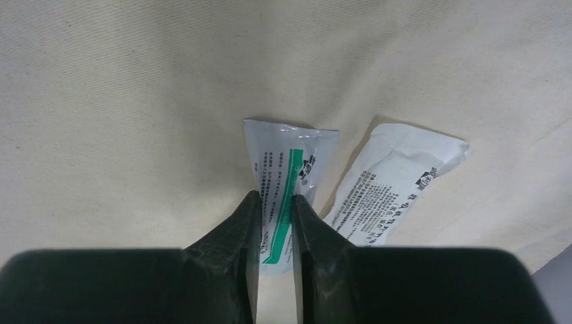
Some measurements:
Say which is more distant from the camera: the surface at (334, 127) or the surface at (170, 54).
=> the surface at (334, 127)
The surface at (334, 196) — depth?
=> 0.162 metres
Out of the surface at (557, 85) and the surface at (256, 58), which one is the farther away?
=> the surface at (557, 85)
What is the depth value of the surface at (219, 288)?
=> 0.050 metres
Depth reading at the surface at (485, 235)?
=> 0.243 metres
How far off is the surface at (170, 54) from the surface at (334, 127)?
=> 0.073 metres
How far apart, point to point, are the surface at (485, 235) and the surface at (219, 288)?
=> 0.269 metres
